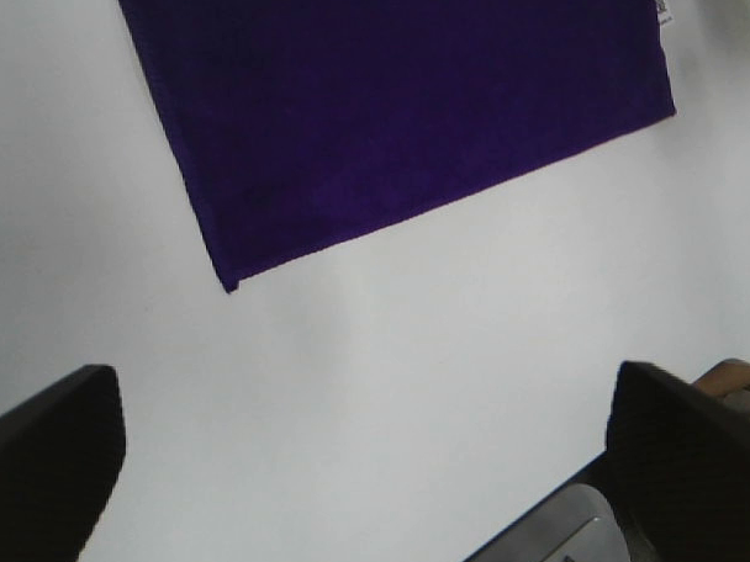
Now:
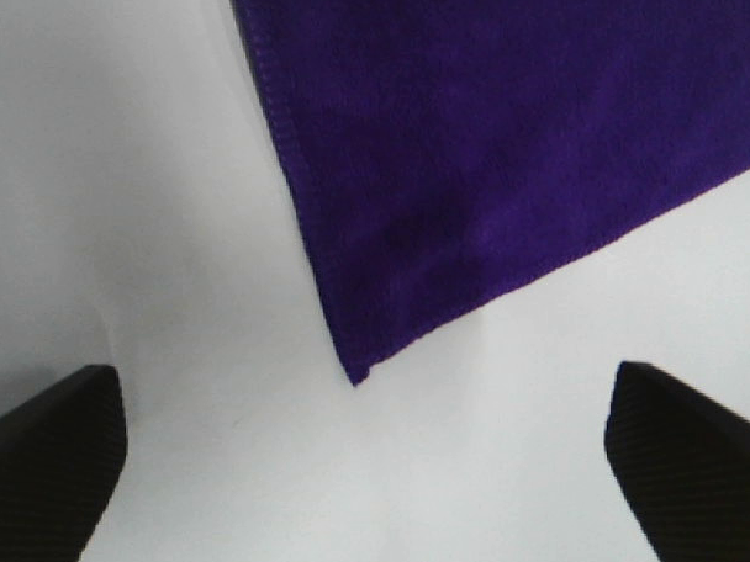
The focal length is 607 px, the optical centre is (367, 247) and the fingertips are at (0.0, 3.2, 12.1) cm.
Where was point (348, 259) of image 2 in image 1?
[219, 210]
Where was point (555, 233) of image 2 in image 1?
[372, 204]
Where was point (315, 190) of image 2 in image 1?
[195, 167]
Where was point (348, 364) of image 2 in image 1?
[223, 279]
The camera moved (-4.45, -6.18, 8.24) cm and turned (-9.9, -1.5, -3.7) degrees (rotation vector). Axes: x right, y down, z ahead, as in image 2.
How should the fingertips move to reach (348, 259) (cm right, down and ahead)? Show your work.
Same point in image 1: (219, 210)
Lens distortion: small
Without the rotation = (219, 210) rotated by (9.9, 1.5, 3.7) degrees = (238, 94)
Disparity in y = 94 - 259 = -165 px
Pixels from centre = 94 - 247 = -153 px
Depth = (focal length * move down - pixels from centre * move ahead) / disparity = (607 * (-6.18) - (-153) * 8.24) / (-165) = (-3751.26 - (-1260.72)) / (-165) = -2490.54 / (-165) = 15.1 cm
Right of the camera = (x - centre x) * depth / focal length = (348 - 367) * 15.1 / 607 = -0.5 cm
Down from the camera = (y - centre y) * depth / focal length = (259 - 247) * 15.1 / 607 = 0.3 cm
Offset = (right, down, depth) - fingertips = (-0.5, 0.3, 15.1) - (0.0, 3.2, 12.1) = (-0.5, -2.9, 3.0) cm
Would closing now pinch that exact spot? no
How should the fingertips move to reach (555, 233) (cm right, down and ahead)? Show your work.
Same point in image 1: (372, 204)
Lens distortion: small
Without the rotation = (372, 204) rotated by (9.9, 1.5, 3.7) degrees = (395, 97)
Disparity in x = 395 - 555 = -160 px
Pixels from centre = 395 - 367 = 28 px
Depth = (focal length * move right - pixels from centre * move ahead) / disparity = (607 * (-4.45) - 28 * 8.24) / (-160) = (-2701.15 - 230.72) / (-160) = -2931.87 / (-160) = 18.3 cm
Right of the camera = (x - centre x) * depth / focal length = (555 - 367) * 18.3 / 607 = 5.7 cm
Down from the camera = (y - centre y) * depth / focal length = (233 - 247) * 18.3 / 607 = -0.4 cm
Offset = (right, down, depth) - fingertips = (5.7, -0.4, 18.3) - (0.0, 3.2, 12.1) = (5.7, -3.6, 6.2) cm
Would closing now pinch that exact spot? no
